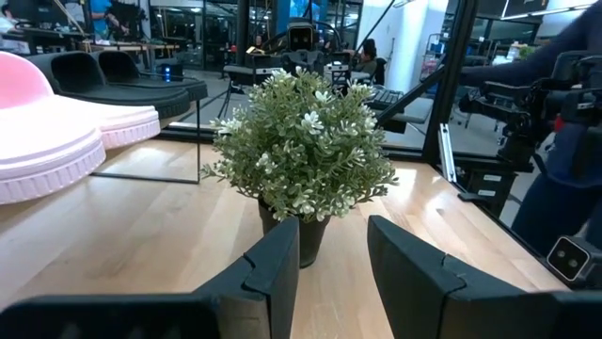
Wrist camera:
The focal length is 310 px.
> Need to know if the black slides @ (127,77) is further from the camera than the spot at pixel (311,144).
yes
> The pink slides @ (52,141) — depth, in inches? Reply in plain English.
The z-distance from the camera to the pink slides @ (52,141) is 7 in.
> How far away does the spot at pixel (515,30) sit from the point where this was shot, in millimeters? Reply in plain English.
The spot at pixel (515,30) sits 4132 mm from the camera.
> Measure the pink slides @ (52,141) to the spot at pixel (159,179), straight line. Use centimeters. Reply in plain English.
Between the pink slides @ (52,141) and the spot at pixel (159,179), the distance is 38 cm.
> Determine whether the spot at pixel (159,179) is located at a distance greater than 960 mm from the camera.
no
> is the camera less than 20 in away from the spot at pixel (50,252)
yes
